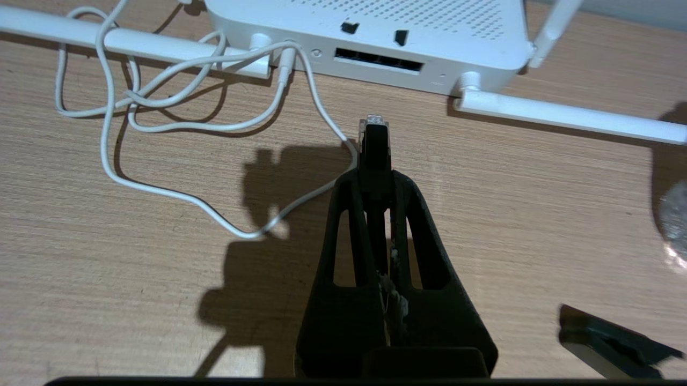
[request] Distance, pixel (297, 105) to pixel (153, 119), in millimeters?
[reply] Around 85 millimeters
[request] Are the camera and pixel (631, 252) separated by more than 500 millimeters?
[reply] No
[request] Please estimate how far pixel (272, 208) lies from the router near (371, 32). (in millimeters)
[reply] Around 117 millimeters
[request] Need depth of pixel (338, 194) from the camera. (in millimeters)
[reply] Around 116 millimeters
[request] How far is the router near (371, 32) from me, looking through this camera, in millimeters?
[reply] Around 201 millimeters
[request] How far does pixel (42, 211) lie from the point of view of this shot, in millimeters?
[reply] Around 180 millimeters
